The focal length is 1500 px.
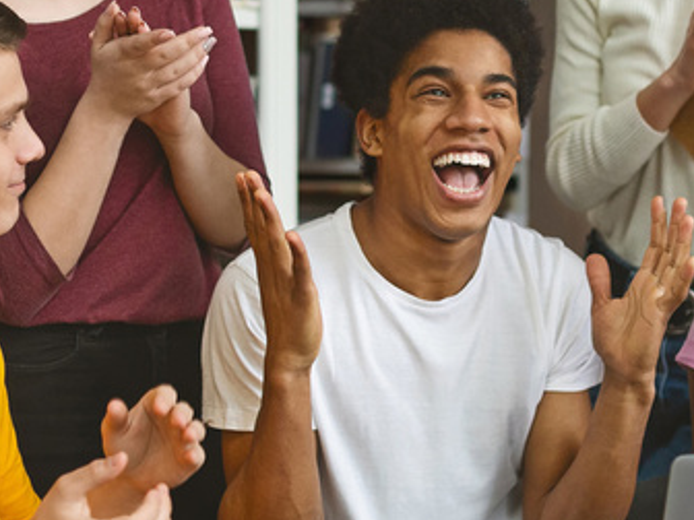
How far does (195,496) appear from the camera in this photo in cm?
205

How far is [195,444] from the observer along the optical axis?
1257 millimetres

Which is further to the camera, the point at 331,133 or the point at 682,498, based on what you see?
the point at 331,133

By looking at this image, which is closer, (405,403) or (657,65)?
(405,403)

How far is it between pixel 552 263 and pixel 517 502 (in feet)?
1.02

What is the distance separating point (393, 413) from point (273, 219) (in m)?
0.41

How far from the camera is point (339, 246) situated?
73.1 inches

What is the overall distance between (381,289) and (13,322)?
1.58 feet

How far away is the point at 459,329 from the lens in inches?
72.4

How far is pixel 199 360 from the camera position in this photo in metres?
2.06

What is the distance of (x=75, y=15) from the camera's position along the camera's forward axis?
199cm

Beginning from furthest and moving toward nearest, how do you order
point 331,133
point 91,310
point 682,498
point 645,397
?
point 331,133 → point 91,310 → point 645,397 → point 682,498

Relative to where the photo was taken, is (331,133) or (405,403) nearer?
(405,403)

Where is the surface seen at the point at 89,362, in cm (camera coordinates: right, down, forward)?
(-33, 13, 196)

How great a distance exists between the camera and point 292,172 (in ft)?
7.94

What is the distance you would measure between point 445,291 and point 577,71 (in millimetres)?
621

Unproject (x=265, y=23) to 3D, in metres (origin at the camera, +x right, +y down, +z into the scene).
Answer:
(-0.13, -0.37, 2.37)

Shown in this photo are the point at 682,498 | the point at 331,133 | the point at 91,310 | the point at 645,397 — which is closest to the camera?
the point at 682,498

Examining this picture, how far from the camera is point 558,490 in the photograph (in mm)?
1697

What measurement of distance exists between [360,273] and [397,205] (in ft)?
0.33

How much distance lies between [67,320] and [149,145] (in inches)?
10.2

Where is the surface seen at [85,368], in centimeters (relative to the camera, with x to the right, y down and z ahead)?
(-34, 14, 196)

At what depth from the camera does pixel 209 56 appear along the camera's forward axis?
6.74ft
